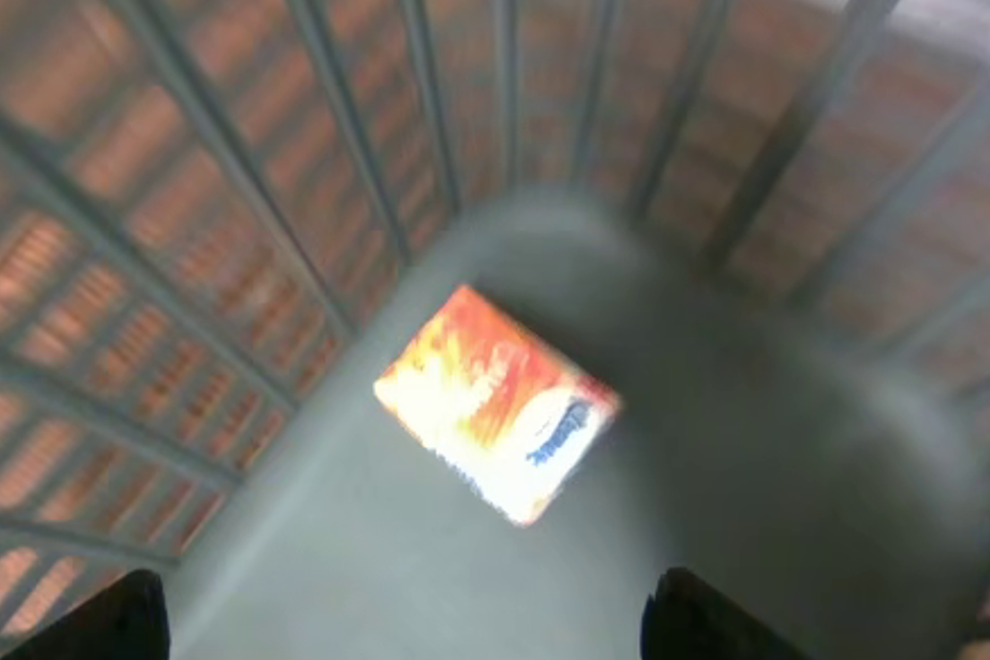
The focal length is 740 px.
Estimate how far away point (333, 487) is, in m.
0.283
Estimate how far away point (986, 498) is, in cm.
24.7
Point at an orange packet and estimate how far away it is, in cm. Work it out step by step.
Location: (500, 405)
Edge pixels: (415, 338), (573, 465)
Size in the image = sqrt((573 - 415)^2 + (465 - 338)^2) = 203 px
Actual size ≈ 7.3 cm
Depth = focal length * actual size / size in the image = 740 * 7.3 / 203 = 26.6 cm
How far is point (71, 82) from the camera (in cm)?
13.3
